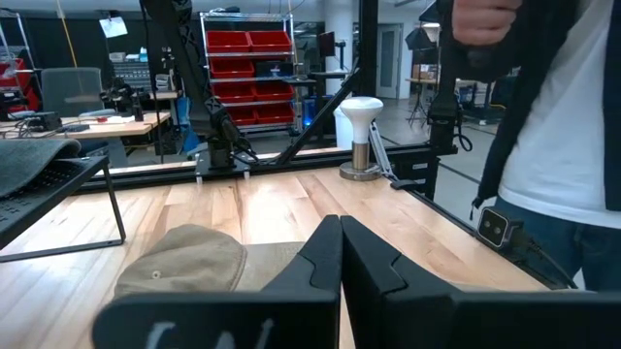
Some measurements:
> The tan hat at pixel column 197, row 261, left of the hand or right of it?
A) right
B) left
B
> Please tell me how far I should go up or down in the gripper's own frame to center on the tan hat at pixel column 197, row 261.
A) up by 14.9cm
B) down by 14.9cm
B
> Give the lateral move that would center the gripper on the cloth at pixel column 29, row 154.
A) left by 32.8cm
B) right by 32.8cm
A
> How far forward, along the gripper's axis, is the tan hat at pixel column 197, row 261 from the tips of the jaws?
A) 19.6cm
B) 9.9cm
A
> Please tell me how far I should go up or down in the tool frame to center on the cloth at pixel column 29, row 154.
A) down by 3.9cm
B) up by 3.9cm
A
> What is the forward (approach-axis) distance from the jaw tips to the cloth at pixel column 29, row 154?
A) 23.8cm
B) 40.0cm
A
